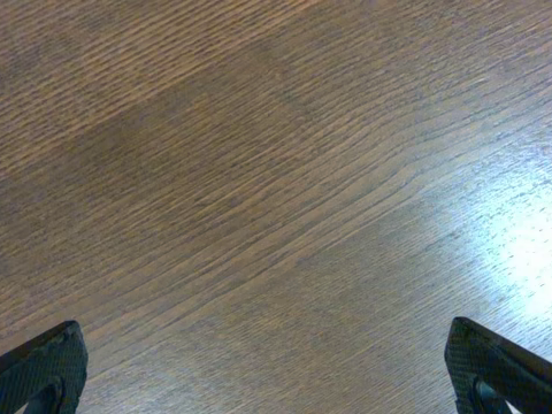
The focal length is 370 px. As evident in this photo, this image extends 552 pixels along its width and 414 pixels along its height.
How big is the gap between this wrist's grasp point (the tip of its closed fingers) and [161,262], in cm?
10.2

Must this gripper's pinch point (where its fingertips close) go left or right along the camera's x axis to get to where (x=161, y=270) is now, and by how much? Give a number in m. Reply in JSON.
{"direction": "left", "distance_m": 0.053}

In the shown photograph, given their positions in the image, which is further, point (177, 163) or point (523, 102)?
point (523, 102)

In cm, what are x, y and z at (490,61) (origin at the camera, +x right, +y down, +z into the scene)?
(11.0, -7.5, 19.2)

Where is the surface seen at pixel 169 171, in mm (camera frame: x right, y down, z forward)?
(-51, -17, 176)

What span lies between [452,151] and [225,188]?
4.69 inches

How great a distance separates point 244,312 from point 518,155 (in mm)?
168

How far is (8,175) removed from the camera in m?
0.166

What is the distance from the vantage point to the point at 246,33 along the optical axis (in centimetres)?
17.3

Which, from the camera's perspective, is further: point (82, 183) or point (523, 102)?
point (523, 102)

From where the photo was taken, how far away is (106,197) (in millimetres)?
174

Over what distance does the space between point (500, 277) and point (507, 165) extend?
6.3 cm

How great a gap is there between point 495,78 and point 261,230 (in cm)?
14.4

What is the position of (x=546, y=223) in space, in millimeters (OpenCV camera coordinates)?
(152, 9, 210)

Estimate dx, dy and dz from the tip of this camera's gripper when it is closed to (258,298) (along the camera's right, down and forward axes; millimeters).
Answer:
(-6, 13, 96)

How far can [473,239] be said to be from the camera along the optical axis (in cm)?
20.5

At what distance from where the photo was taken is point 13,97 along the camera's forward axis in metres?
0.162

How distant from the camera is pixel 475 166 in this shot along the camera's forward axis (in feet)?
0.653

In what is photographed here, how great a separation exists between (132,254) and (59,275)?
0.118ft

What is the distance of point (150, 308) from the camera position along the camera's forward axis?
0.184m

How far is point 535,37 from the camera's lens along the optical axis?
0.637ft

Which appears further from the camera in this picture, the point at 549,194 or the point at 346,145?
the point at 549,194

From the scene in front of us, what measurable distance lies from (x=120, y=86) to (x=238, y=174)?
6.7 cm

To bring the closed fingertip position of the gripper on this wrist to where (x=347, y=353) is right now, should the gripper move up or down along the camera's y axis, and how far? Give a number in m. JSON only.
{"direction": "down", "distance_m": 0.046}

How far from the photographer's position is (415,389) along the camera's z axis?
0.697 ft
